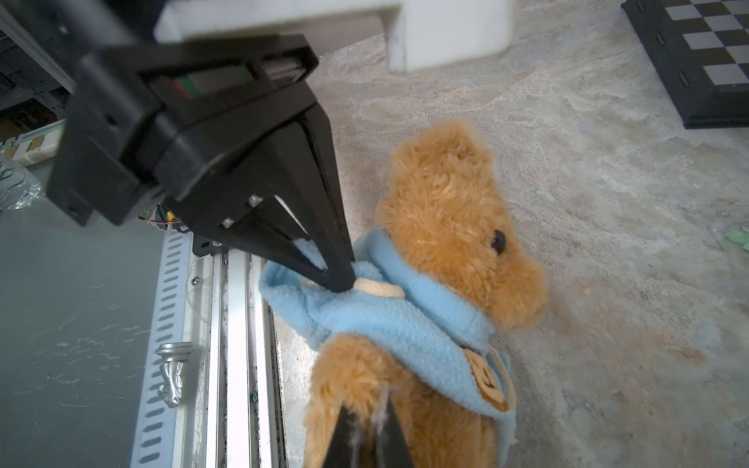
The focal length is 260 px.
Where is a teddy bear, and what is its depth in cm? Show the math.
Pixel: (451, 281)
Edges: (304, 336), (545, 276)
Apparent size = √((545 - 304)² + (336 - 276)²) = 248 px
Actual size ≈ 13.3 cm
Distance from the camera = focal length × actual size / apparent size = 260 × 13.3 / 248 = 13.9 cm
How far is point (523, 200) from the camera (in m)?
0.278
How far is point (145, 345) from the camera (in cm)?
28.1
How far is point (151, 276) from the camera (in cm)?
32.1
